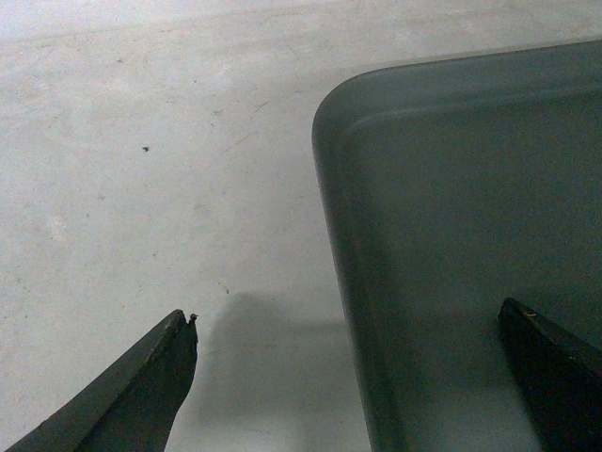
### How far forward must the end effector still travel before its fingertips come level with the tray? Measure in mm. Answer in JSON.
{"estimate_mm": 55}

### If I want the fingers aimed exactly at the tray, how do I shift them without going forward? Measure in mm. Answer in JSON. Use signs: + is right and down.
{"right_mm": 47, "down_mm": -22}

